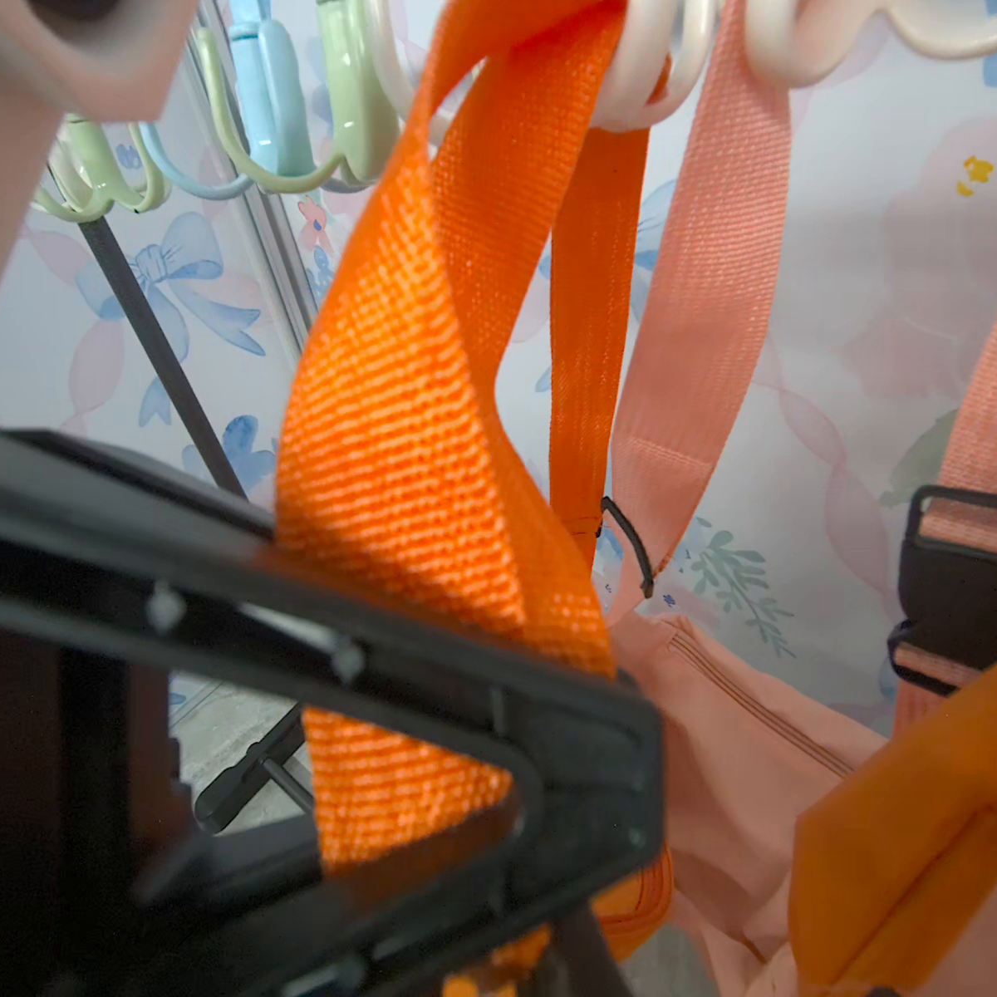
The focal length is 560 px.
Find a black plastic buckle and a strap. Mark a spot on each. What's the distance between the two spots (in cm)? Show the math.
Black plastic buckle: pixel (982, 600), depth ≈ 14.7 cm
Strap: pixel (704, 323), depth ≈ 15.3 cm
Gap in the image plane ≈ 10.0 cm
Depth gap = 15.3 − 14.7 = 0.6 cm
Total distance = √(gap in the image plane² + depth gap²) = √(10.0² + 0.6²) = 10.0 cm
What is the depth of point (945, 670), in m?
0.160
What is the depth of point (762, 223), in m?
0.137
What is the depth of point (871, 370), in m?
0.341
